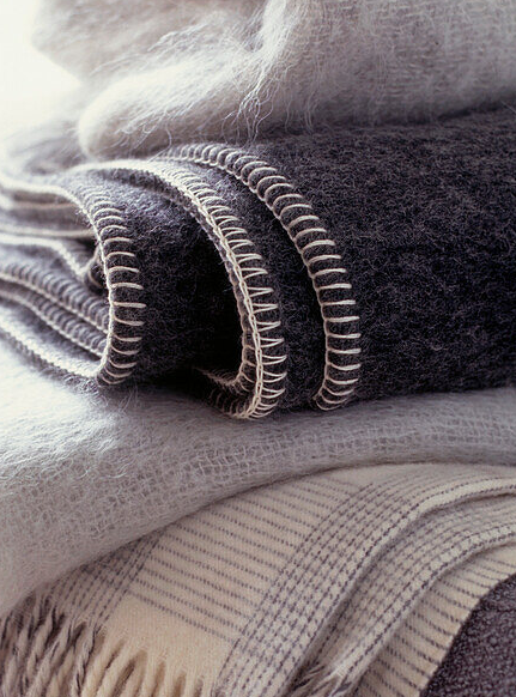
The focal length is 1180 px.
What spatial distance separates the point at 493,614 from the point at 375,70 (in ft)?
0.73

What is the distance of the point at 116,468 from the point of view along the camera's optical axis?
39 cm

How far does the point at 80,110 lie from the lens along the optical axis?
59 centimetres

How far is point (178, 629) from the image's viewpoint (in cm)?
38

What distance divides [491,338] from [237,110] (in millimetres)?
133

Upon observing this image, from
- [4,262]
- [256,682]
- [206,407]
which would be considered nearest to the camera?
[256,682]

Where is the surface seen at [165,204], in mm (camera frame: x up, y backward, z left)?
(51, -414, 32)

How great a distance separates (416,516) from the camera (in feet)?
1.27

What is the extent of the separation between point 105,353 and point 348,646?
0.12 m

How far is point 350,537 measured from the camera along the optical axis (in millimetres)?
384

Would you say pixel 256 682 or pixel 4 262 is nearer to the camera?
pixel 256 682

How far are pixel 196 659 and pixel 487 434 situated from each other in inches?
6.0

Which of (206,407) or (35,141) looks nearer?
(206,407)

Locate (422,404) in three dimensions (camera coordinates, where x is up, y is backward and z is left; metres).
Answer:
(-0.02, -0.45, -0.06)

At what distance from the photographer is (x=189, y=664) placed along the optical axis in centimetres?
37

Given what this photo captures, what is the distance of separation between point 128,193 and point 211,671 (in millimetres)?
168

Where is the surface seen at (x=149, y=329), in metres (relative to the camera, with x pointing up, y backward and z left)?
(0.01, -0.39, 0.04)

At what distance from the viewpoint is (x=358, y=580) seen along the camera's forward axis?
1.23 feet

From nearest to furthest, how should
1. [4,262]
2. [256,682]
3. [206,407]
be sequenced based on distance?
1. [256,682]
2. [206,407]
3. [4,262]

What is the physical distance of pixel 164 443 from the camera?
405mm

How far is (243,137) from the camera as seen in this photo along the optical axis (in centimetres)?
48

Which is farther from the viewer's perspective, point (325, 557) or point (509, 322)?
point (509, 322)

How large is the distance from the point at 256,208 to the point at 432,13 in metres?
0.13
